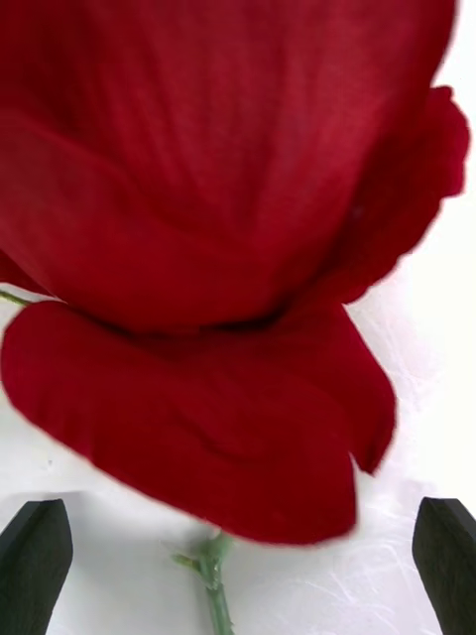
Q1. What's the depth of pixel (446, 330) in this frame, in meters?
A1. 0.10 m.

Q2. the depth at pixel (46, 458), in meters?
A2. About 0.10 m from the camera.

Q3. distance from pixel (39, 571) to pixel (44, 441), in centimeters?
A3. They're about 3 cm apart.

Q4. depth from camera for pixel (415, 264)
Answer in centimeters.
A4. It's roughly 10 cm from the lens.

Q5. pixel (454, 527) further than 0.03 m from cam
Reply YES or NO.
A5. YES

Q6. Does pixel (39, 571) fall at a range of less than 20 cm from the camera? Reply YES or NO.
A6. YES

